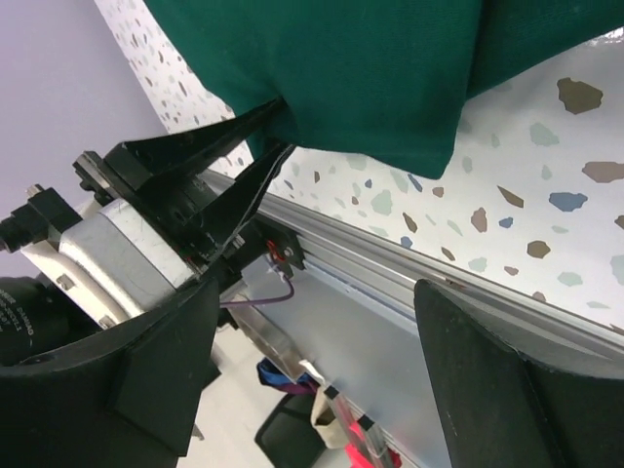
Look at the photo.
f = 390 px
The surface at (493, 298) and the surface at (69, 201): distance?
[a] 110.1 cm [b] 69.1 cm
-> [b]
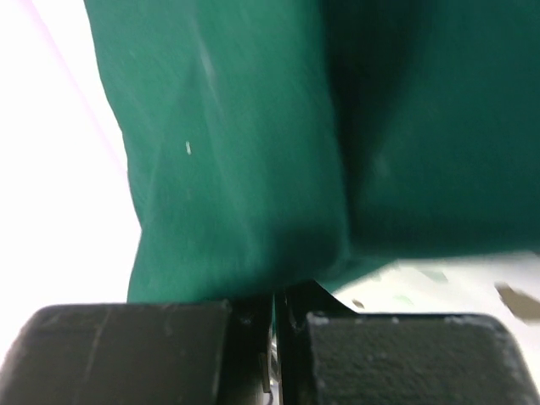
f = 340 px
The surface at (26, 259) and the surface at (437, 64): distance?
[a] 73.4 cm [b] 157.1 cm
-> [a]
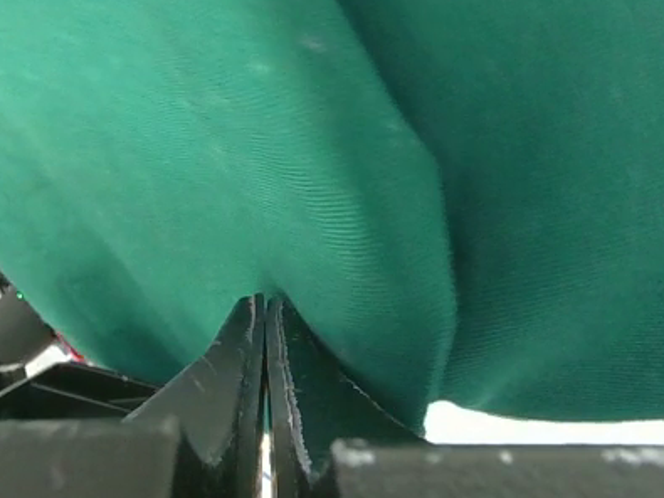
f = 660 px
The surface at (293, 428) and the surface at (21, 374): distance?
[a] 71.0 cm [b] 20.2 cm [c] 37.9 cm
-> [b]
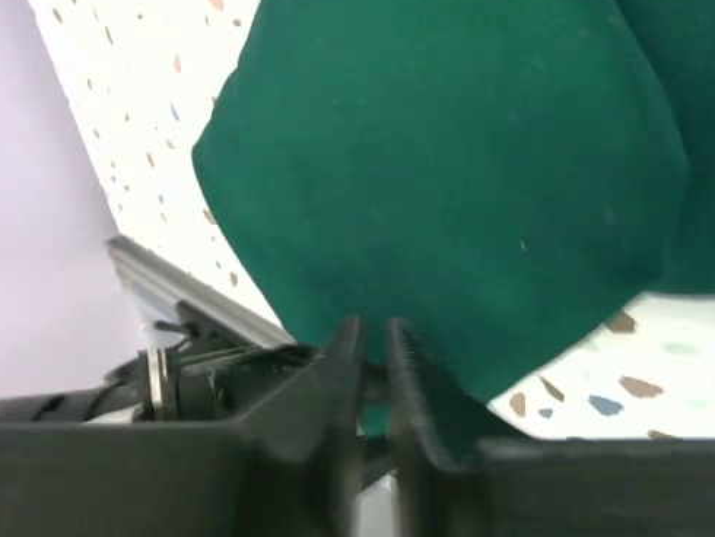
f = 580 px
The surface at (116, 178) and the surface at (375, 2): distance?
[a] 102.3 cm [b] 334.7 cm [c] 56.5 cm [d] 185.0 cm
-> [c]
